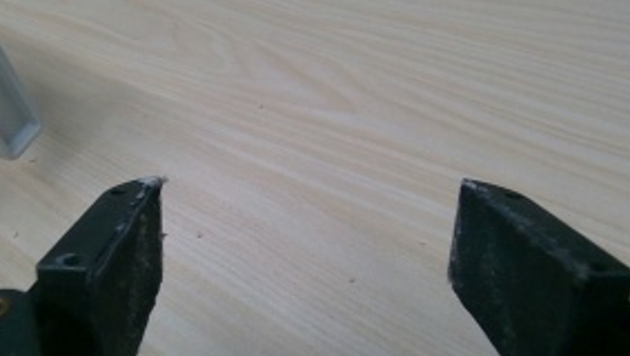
<question>how far away is the surface at x=550, y=274 from the camera in this shot</question>
<answer>3.0 inches</answer>
<question>Distance of the surface at x=332, y=25 from the lens?</question>
<answer>10.5 inches</answer>
<question>In this picture, how far from the camera is the surface at x=461, y=172?</question>
<answer>7.7 inches</answer>
<question>Who is nearer to the camera, the surface at x=417, y=303 or the surface at x=194, y=81?</question>
<answer>the surface at x=417, y=303</answer>
